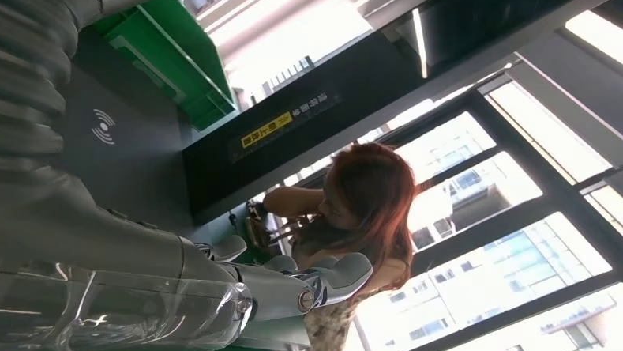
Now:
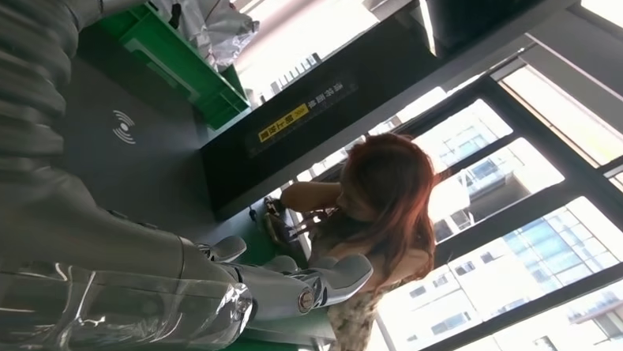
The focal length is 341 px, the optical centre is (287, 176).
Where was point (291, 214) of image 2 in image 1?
[273, 219]
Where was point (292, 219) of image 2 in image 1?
[273, 223]
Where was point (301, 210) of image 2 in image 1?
[283, 215]
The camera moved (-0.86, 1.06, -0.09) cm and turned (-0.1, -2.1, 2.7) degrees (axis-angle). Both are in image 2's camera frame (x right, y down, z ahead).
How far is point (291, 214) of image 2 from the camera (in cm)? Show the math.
Match in image 1: (273, 219)
Lens distortion: small
Without the rotation = (273, 219) rotated by (0.1, 2.1, -2.7) degrees = (288, 219)
Shift in y = 219 − 214 = 5 px, too small to triangulate
Depth by eye ≈ 85.5 cm
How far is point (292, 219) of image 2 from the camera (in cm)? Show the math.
Match in image 1: (273, 223)
Lens distortion: small
Without the rotation = (273, 223) rotated by (0.1, 2.1, -2.7) degrees = (288, 223)
Shift in x = 288 − 292 = -4 px, too small to triangulate
Depth by eye ≈ 84.6 cm
